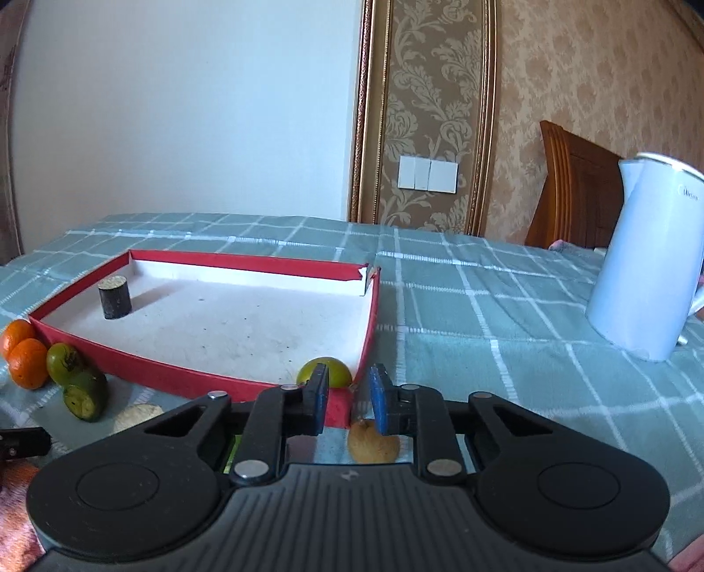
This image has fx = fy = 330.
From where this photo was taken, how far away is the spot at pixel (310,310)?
Around 12.6 in.
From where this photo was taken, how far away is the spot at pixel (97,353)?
Around 7.6 in.
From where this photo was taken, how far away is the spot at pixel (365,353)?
Around 8.8 in.
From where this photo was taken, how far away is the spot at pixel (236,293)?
Around 13.2 in.
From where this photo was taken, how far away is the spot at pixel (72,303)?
Around 10.3 in.
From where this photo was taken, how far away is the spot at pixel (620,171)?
Around 35.2 in.
